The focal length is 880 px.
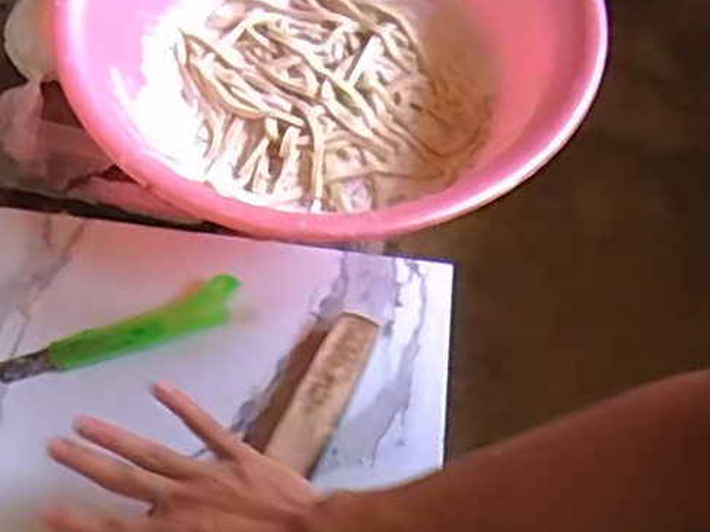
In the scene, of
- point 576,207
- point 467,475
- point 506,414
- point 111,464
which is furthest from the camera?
point 576,207

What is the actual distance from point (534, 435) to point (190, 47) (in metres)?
0.487

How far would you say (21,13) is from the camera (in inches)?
29.32

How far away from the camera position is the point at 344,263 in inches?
27.19

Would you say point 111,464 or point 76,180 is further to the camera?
point 76,180

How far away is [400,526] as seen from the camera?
1.647ft

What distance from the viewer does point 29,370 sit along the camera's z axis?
0.629 metres

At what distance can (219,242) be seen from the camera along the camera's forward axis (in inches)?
26.42

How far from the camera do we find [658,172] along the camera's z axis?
181.5cm

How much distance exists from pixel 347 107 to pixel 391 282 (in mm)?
166

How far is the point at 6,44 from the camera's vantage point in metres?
0.745

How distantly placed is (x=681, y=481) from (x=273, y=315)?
1.062ft

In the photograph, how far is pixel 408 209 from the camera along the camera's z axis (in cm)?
60.6

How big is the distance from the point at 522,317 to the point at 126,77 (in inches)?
42.38

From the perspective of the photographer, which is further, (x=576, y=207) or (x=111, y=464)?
(x=576, y=207)

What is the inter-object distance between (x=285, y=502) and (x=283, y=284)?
0.187 metres

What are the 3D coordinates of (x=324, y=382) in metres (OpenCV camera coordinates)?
(-0.023, 0.081, 0.620)

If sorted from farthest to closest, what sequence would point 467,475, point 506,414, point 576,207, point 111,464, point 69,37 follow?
point 576,207
point 506,414
point 69,37
point 111,464
point 467,475

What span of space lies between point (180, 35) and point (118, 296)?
0.871ft

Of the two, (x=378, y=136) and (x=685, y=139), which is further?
(x=685, y=139)

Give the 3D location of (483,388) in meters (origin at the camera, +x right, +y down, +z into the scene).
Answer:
(0.220, 0.211, 1.571)

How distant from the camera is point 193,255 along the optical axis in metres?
0.674

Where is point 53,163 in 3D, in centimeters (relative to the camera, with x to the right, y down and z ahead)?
(-25.3, -8.6, 71.7)
